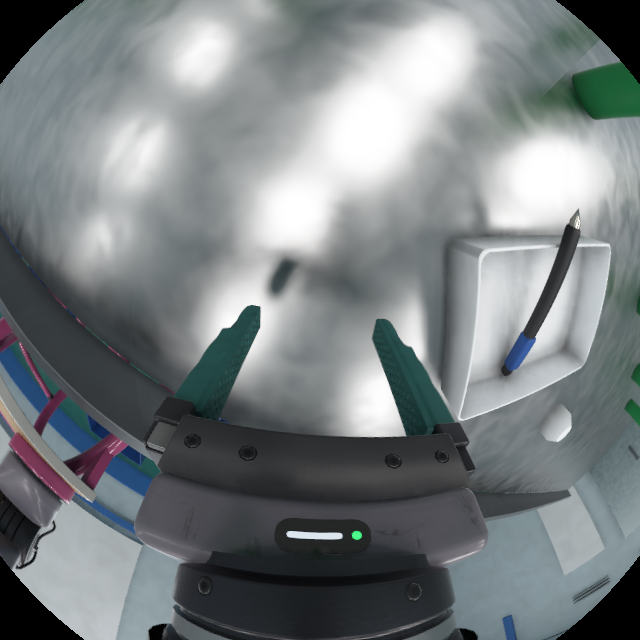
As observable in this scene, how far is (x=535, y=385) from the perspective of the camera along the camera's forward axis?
0.603ft

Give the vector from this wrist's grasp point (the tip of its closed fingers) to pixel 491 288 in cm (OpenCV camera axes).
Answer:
(16.0, -3.1, 1.3)

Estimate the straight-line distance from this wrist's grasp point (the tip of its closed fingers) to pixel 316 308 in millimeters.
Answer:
28

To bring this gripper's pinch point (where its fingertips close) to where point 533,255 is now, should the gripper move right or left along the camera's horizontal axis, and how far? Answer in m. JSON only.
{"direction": "right", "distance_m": 0.214}

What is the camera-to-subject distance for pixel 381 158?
14.4cm

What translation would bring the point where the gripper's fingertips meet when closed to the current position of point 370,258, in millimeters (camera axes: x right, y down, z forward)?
(40, -49, 8)

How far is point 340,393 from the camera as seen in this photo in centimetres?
23.2

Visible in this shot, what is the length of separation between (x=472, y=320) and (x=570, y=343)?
0.238 m

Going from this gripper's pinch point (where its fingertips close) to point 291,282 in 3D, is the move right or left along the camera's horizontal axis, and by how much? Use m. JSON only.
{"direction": "left", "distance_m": 0.021}

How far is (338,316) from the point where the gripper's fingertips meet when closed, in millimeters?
34

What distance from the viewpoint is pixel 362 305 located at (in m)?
0.193

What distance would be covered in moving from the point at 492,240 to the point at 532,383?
176mm

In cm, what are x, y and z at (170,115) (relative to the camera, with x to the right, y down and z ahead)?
(-12.6, -17.2, 12.0)

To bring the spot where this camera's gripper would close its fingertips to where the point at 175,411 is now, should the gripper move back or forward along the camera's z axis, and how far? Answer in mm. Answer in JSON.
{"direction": "back", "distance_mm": 103}

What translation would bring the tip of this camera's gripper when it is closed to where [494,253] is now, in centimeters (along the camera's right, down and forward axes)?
(15.6, -6.1, -0.1)

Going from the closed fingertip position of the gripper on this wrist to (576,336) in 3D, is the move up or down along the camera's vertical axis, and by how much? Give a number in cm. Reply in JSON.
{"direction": "down", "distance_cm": 2.0}

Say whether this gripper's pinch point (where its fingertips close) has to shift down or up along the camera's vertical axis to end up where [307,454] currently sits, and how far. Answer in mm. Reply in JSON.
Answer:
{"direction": "down", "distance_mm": 32}

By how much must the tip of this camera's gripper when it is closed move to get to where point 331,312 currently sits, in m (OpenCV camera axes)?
(0.011, -0.008, 0.027)

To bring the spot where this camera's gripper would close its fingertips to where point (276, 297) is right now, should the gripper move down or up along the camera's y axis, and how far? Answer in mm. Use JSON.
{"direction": "up", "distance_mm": 20}

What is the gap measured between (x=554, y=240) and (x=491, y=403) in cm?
16.9
